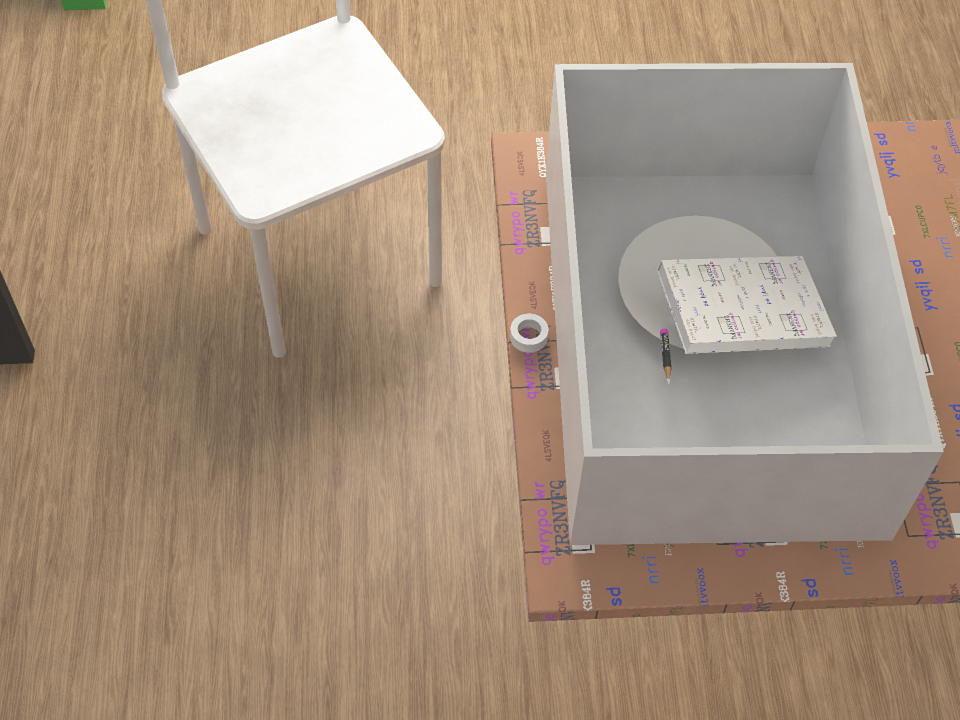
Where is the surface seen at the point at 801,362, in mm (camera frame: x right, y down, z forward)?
(430, 3, 1913)

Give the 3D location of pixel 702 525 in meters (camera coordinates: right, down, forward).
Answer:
(0.268, 0.200, 1.727)

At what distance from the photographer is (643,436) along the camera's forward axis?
6.056 feet

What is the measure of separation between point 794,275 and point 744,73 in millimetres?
279

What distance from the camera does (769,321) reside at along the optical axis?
187.5 centimetres

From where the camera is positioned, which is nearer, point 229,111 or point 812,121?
point 812,121

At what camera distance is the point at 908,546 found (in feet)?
5.804

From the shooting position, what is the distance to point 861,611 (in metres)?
2.736

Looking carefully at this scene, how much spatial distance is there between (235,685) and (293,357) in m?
0.726

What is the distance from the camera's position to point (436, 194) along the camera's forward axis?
288.2 centimetres

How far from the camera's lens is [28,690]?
262.1 centimetres

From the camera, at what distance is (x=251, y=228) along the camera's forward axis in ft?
8.744

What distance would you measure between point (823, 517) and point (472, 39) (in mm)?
2139

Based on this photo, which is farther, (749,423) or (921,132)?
(921,132)

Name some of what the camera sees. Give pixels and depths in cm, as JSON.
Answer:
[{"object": "pencil", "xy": [666, 352], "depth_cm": 187.0}]

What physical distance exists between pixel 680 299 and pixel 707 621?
1.040 meters

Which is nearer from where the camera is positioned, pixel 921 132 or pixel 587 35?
pixel 921 132

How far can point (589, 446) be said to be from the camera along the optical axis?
1.586 meters
